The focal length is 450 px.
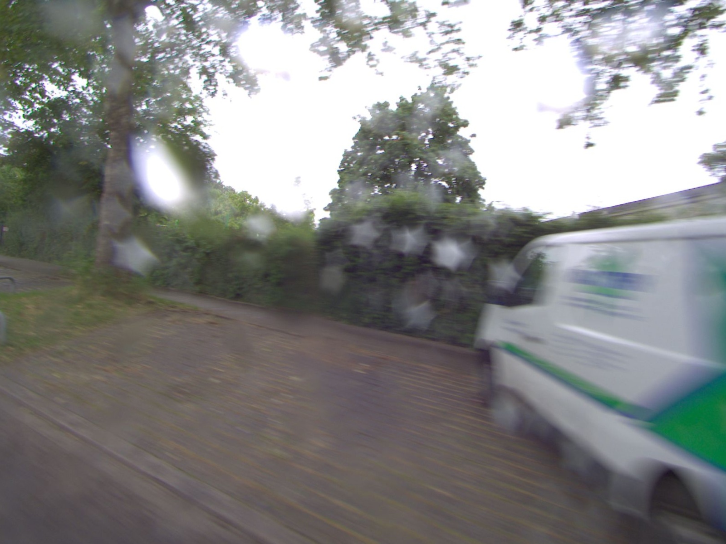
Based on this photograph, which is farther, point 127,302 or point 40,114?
point 40,114

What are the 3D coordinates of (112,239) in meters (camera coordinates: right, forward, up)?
(-4.94, 9.13, 0.62)

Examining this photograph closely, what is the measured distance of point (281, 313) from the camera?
435 inches

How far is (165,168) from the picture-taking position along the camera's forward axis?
18970 mm

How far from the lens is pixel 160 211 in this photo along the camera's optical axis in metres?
20.5

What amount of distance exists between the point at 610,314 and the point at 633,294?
249mm

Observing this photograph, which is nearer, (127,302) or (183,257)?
(127,302)

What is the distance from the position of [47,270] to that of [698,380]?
60.9 feet

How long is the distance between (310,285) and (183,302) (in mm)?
2996

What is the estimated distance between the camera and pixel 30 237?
20.0 meters

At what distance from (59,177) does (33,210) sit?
3.40m

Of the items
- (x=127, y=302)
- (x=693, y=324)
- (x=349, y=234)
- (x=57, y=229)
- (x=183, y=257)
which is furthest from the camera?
(x=57, y=229)

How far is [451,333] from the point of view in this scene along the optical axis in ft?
29.1

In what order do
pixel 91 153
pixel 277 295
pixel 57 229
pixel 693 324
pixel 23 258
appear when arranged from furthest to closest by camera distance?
pixel 23 258 → pixel 57 229 → pixel 91 153 → pixel 277 295 → pixel 693 324

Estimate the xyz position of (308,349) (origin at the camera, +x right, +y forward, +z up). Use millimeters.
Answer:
(-872, 7233, -1201)

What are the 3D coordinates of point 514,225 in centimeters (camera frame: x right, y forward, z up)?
(293, 855, 85)

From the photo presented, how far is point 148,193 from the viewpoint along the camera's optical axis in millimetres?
19169

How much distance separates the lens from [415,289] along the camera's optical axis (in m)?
9.82

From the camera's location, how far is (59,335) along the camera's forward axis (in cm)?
671

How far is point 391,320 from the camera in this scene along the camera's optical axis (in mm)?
9650

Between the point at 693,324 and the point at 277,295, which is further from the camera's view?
the point at 277,295

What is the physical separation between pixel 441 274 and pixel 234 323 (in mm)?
4267

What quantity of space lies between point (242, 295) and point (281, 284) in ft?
4.63
